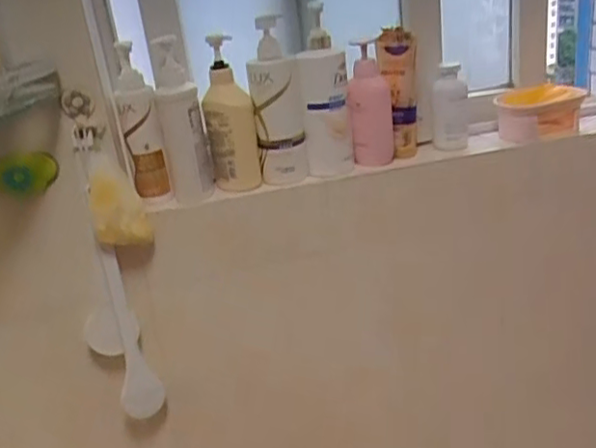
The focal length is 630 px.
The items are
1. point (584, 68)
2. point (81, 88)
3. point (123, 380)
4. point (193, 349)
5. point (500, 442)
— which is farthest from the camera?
point (584, 68)

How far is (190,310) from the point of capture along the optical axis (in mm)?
1044

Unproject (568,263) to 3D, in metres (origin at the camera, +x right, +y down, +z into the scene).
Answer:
(0.540, 0.078, 1.258)

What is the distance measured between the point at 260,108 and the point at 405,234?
418mm

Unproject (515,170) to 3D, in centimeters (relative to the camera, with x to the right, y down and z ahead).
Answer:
(35.9, -8.8, 104.0)

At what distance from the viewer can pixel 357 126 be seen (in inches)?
35.77

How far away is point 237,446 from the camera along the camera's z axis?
124.3 centimetres

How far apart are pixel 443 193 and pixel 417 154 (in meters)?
0.117

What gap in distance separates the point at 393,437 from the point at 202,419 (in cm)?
51.5

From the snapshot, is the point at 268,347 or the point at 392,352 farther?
the point at 392,352

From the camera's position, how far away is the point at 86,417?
101.8 centimetres

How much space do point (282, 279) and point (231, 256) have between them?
4.61 inches

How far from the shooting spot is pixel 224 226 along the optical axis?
0.946m

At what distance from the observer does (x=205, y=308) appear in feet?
3.447

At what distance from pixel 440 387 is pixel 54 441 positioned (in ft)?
2.692

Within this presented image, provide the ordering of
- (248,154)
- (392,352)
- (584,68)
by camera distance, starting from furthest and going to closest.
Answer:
(584,68) → (392,352) → (248,154)

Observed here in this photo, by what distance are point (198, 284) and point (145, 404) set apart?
0.202 m

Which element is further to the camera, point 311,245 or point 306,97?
point 311,245

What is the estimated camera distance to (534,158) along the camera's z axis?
1.025 m

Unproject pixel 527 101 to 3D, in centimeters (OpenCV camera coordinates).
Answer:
(33.3, -17.7, 91.7)

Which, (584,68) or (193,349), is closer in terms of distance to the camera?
(193,349)

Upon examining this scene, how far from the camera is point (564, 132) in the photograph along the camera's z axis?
999 mm

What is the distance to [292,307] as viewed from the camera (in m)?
1.138
